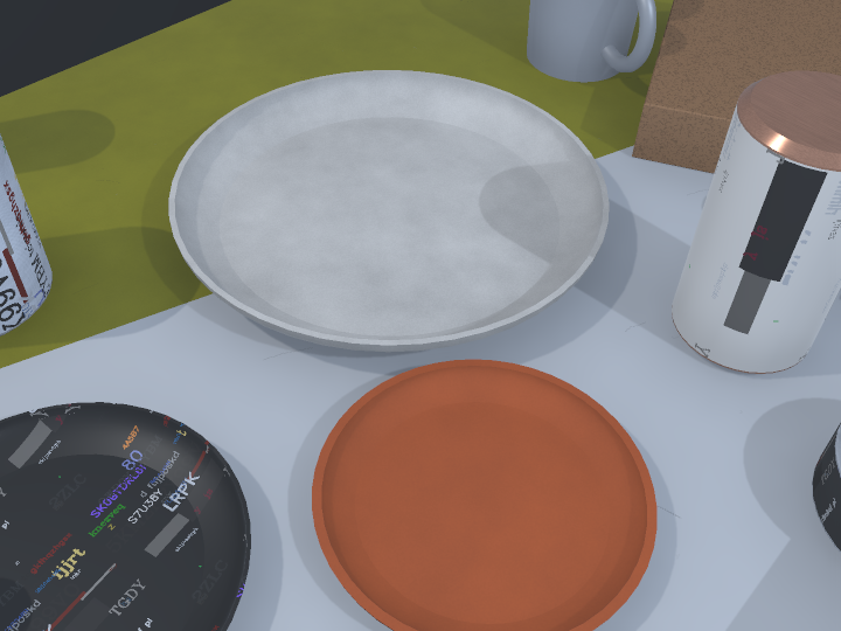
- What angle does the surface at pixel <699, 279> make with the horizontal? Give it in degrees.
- 90°
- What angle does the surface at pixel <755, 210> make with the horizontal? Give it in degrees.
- 90°
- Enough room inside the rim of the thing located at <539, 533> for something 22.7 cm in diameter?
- No
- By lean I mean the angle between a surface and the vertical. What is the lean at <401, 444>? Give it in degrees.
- 90°
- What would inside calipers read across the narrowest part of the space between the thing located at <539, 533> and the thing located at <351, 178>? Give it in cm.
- 0.6 cm
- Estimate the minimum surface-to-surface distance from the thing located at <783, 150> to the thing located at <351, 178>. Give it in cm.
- 4.0 cm
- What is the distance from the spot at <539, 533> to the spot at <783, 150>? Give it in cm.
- 17.1 cm
